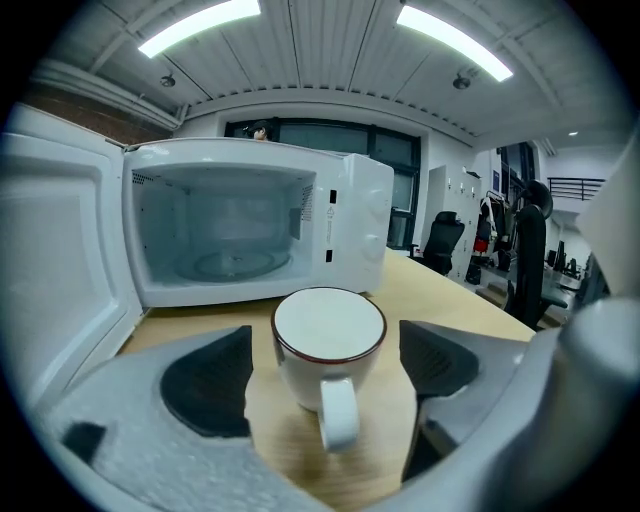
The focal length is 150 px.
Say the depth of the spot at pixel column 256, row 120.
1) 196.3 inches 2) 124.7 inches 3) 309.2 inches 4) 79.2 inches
4
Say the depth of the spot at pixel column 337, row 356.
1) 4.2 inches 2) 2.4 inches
2
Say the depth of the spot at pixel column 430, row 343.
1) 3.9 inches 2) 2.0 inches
2
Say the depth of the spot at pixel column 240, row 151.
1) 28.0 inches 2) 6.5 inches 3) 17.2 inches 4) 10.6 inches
2
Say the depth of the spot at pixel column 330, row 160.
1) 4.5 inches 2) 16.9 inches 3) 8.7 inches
3
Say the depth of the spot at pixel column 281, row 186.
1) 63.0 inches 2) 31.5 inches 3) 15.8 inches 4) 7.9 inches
3
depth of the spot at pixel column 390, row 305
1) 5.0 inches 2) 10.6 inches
2
